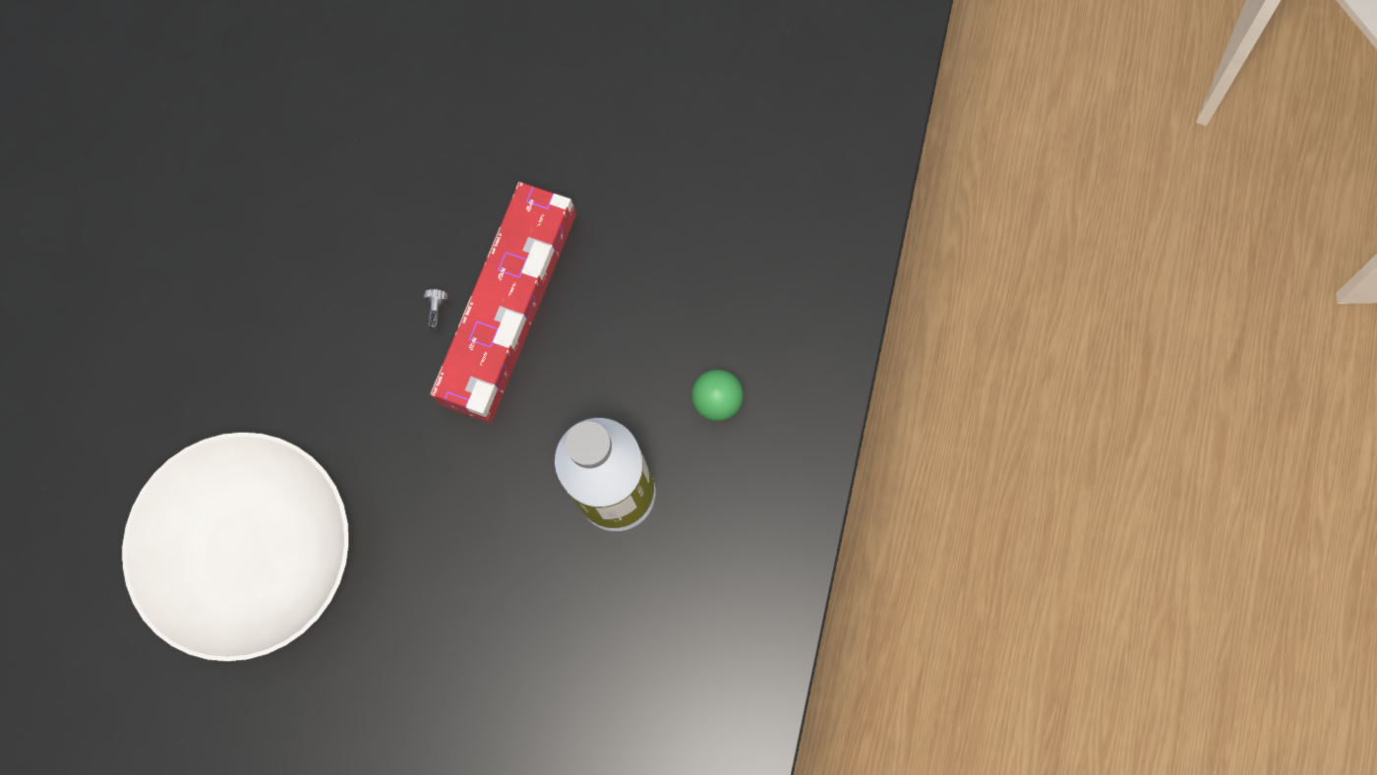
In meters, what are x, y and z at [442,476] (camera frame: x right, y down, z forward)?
(-0.193, 0.070, 1.344)

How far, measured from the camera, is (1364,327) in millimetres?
2087

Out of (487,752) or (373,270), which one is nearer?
(487,752)

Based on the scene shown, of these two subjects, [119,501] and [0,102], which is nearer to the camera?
[119,501]

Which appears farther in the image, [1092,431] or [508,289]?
[1092,431]

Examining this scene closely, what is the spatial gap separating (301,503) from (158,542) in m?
0.112

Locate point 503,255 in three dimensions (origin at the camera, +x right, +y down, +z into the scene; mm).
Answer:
(-146, -104, 1346)

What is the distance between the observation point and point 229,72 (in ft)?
4.724

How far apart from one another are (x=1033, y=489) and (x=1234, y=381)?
281 mm

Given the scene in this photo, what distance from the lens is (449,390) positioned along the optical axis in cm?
132.2

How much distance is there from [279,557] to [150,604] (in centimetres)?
10.1

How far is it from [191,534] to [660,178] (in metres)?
0.467

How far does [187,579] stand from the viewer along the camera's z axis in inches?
52.29

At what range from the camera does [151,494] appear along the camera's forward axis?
1.314 meters

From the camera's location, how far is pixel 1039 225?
2145 millimetres

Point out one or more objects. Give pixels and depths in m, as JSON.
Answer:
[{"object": "bottle", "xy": [605, 474], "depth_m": 1.177}, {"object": "box", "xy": [504, 302], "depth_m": 1.337}]

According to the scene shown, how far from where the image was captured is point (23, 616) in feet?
4.393

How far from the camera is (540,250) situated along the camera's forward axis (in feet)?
4.413
